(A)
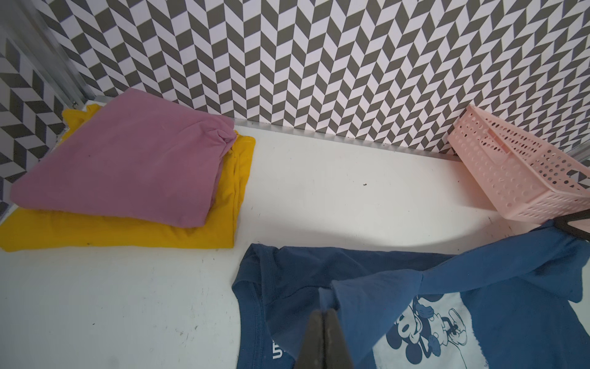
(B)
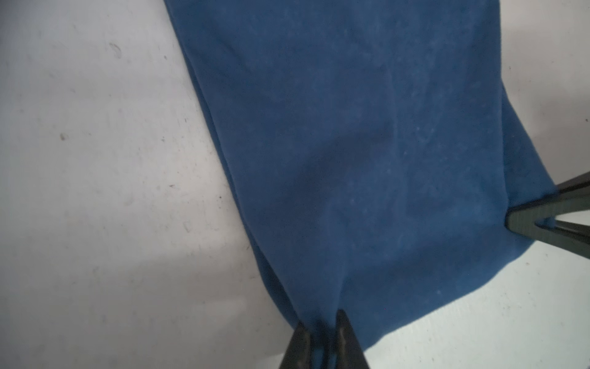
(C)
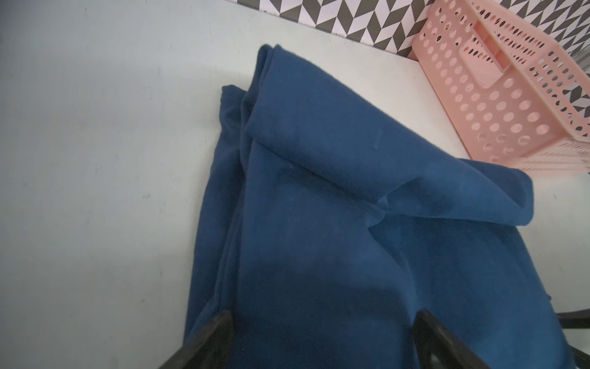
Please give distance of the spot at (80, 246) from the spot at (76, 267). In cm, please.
approximately 1.0 cm
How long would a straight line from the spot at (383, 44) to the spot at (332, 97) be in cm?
approximately 30.3 cm
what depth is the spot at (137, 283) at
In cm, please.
approximately 10.3 cm
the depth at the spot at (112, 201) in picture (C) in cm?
approximately 11.4 cm
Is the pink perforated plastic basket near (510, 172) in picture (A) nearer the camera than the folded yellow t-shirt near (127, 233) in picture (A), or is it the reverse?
the folded yellow t-shirt
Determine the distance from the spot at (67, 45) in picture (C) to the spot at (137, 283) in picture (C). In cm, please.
approximately 16.3 cm
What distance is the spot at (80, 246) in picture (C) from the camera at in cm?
approximately 10.1 cm
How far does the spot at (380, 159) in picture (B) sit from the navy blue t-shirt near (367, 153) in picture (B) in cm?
approximately 0.9 cm
